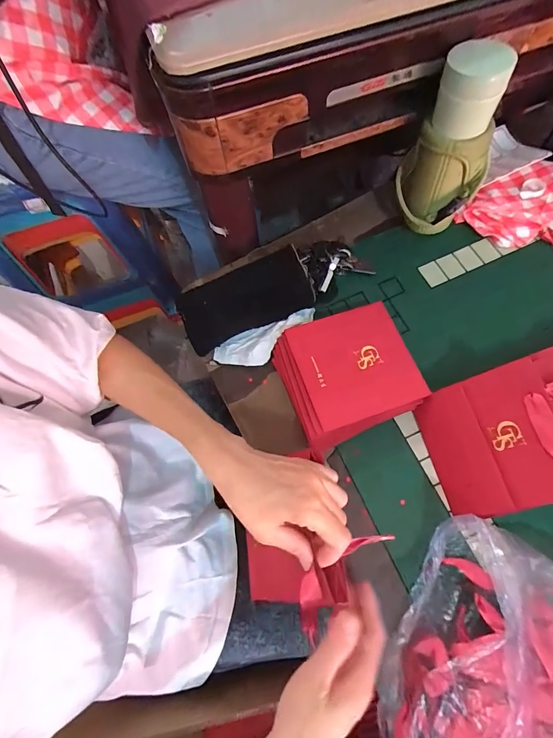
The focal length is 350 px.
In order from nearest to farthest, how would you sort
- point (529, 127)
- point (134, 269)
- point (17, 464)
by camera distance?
point (17, 464)
point (529, 127)
point (134, 269)

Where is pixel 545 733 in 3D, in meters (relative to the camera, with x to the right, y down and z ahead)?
(0.207, 0.280, 0.277)

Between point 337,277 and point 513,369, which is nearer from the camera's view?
point 513,369

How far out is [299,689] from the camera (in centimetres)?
29.1

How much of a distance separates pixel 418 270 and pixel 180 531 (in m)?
0.496

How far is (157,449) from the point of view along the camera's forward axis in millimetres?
502

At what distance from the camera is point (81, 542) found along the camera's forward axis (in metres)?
0.336

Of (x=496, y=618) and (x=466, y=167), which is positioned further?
(x=466, y=167)

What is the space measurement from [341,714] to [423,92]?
0.620 meters

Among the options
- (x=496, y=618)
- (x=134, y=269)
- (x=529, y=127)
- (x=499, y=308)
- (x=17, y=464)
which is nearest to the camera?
(x=17, y=464)

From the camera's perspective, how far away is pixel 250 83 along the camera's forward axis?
1.078ft

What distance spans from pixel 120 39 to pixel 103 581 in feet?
3.016

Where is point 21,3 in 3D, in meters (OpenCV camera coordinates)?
(-0.315, -0.454, 0.432)

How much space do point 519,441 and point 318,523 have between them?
233mm

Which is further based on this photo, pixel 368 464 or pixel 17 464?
pixel 368 464

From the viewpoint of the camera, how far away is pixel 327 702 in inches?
11.05

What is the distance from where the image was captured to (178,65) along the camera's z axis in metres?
0.321

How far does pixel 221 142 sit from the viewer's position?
379mm

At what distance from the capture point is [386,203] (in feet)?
1.859

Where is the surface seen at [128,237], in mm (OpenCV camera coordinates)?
(-332, -296, 794)

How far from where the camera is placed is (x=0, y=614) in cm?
24.2

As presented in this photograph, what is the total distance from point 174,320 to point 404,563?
867mm

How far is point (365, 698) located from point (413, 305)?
17.25 inches
